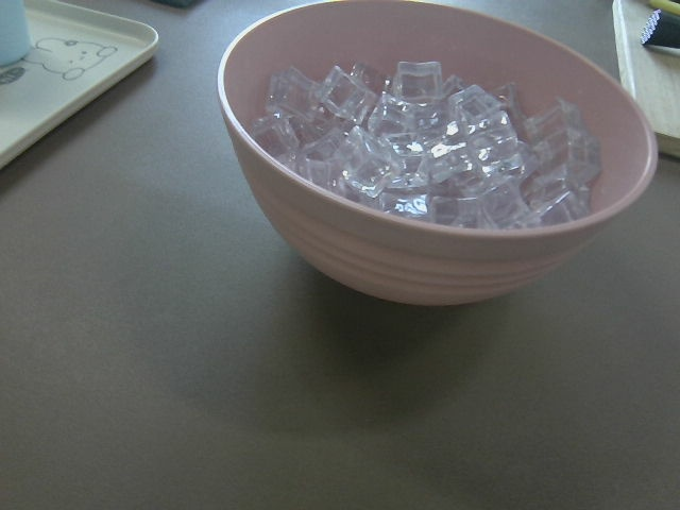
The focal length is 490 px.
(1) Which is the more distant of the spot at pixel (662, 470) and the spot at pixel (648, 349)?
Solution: The spot at pixel (648, 349), I'd say.
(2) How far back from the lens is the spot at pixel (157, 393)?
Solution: It's roughly 0.224 metres from the lens.
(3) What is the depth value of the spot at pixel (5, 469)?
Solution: 0.195 metres.
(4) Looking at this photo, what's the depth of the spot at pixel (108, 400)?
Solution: Maybe 0.219 metres.
